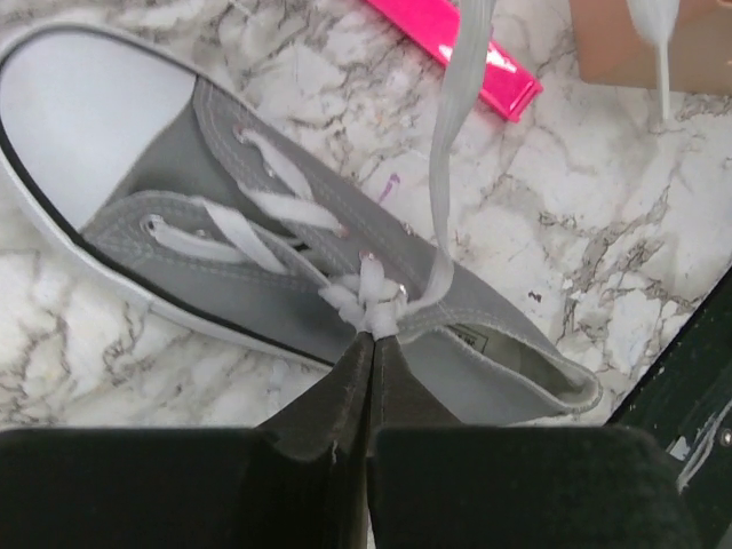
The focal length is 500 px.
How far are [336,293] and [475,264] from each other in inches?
4.73

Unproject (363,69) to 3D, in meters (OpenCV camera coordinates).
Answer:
(-0.001, -0.105, 0.254)

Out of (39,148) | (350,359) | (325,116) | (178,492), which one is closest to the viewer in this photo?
(178,492)

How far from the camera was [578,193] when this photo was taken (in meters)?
0.300

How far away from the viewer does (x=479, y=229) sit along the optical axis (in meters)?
0.271

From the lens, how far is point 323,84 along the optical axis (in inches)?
9.69

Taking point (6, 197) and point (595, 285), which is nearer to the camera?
point (6, 197)

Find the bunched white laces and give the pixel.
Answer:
(368,295)

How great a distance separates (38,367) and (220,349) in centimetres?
6.6

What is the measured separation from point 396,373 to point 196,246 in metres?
0.101

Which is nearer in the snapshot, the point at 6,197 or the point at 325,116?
the point at 6,197

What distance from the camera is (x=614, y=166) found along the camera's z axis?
12.33 inches

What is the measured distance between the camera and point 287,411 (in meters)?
0.088

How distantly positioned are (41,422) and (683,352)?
363mm

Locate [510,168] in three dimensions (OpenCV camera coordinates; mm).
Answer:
(84, -61, 283)

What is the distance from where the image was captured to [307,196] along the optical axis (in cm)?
18.4

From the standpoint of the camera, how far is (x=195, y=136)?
0.584ft

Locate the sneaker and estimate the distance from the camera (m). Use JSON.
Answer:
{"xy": [255, 287], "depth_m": 0.190}

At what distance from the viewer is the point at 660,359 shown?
31.9cm
